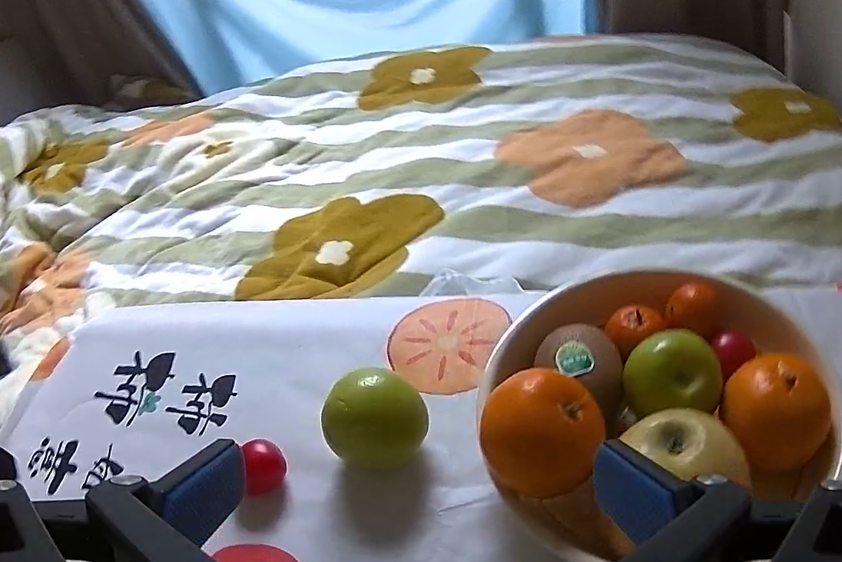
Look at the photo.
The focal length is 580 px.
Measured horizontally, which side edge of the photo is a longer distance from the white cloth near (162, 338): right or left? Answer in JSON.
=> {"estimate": "right"}
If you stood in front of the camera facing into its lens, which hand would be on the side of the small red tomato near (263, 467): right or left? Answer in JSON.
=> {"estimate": "right"}
